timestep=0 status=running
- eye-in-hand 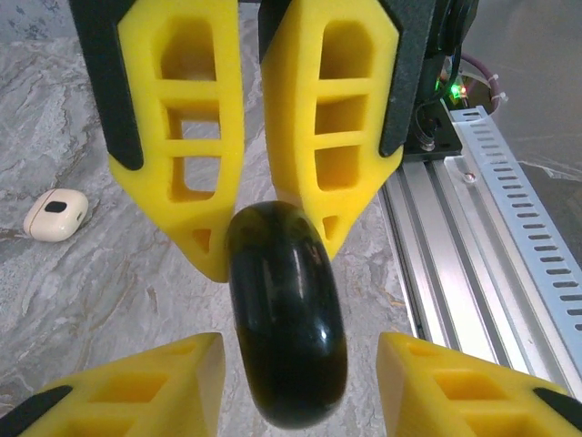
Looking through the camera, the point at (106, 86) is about 61mm away.
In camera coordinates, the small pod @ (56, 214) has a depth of 314mm.
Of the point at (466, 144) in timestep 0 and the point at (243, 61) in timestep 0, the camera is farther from the point at (243, 61) in timestep 0.
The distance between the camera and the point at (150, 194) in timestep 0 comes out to 72mm.
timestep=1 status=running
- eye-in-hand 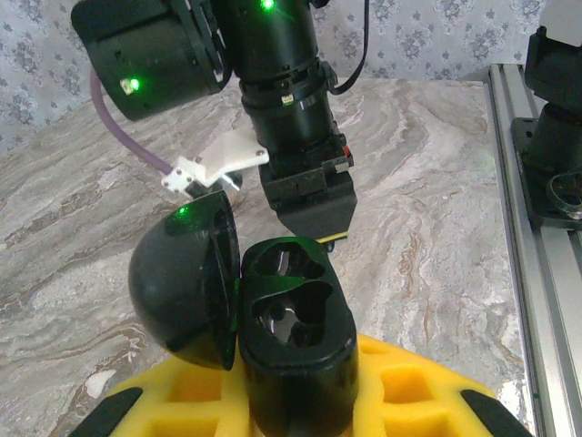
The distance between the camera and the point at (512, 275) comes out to 297mm.
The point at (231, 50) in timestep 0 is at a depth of 62mm.
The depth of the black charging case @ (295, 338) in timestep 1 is 68mm.
